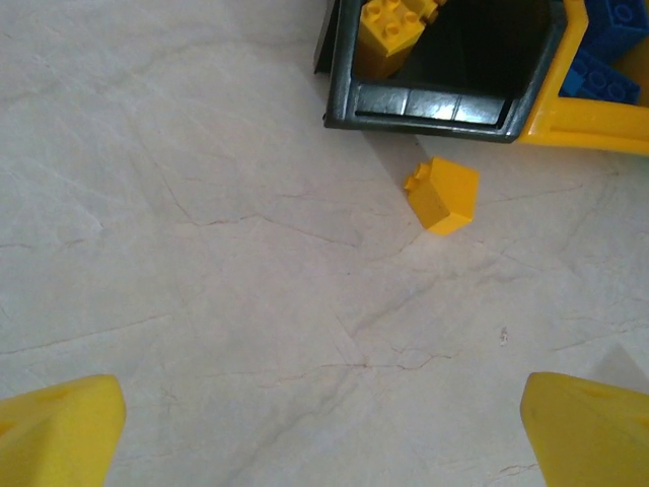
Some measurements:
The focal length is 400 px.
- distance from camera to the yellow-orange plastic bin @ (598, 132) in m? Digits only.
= 0.246
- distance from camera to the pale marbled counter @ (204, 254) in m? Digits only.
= 0.216
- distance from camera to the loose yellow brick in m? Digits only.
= 0.219
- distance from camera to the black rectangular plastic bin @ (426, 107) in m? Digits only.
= 0.224
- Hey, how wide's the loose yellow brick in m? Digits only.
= 0.044
